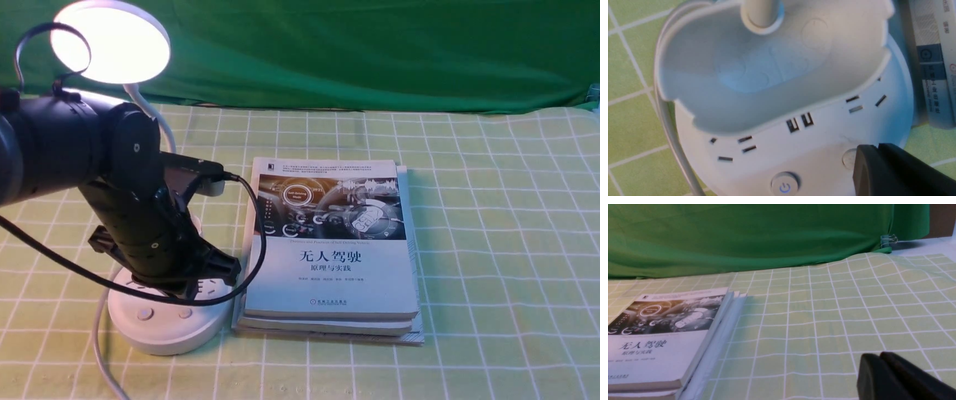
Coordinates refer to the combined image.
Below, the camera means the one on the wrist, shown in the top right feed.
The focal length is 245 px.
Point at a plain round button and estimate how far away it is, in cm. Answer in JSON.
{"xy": [848, 158], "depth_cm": 14.2}
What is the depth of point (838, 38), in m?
0.121
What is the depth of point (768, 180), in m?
0.142
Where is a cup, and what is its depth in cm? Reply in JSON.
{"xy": [760, 82], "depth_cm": 13.2}
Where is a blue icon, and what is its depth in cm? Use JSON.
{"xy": [784, 186], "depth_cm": 14.1}
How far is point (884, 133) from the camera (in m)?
0.143
